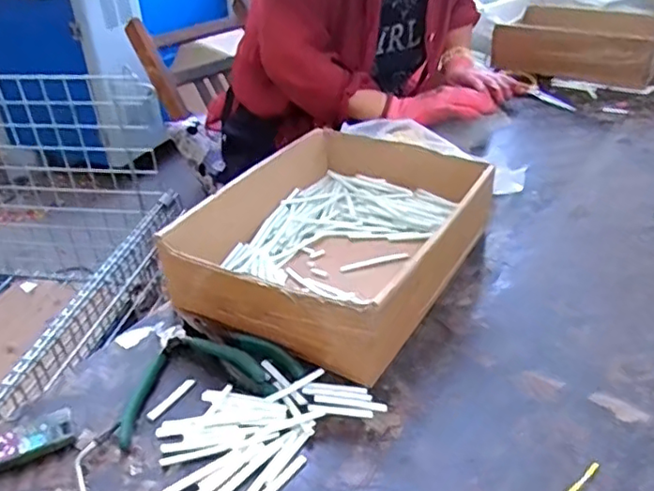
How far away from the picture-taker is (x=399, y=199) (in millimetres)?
762

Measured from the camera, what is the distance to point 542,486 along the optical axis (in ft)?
1.456

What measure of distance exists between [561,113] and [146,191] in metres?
0.860

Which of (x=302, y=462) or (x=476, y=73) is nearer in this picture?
(x=302, y=462)

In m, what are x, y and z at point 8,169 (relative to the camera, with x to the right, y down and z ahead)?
(-0.747, -0.178, 1.434)

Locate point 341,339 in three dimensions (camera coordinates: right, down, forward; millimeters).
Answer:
(12, 81, 527)

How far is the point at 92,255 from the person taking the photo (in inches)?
59.06

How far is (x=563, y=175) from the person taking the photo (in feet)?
2.815

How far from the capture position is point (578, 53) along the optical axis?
44.95 inches

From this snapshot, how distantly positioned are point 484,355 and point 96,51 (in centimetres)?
173.2

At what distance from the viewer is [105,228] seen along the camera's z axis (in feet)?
4.697

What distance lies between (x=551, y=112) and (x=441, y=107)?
214mm

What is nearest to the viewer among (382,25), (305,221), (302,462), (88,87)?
(302,462)

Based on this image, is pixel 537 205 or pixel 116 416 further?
pixel 537 205

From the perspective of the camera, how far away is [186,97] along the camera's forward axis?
1.381 meters

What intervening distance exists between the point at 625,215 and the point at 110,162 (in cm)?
100.3

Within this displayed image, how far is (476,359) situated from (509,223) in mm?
260

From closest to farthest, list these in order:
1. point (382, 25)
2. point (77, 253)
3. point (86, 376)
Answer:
point (86, 376), point (382, 25), point (77, 253)

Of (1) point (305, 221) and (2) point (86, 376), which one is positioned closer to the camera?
(2) point (86, 376)

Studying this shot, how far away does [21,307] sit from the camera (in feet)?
4.609

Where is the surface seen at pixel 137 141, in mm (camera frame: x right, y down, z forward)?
(-403, -221, 1297)

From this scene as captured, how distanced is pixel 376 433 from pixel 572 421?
0.522 ft

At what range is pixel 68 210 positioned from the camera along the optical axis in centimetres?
140.3
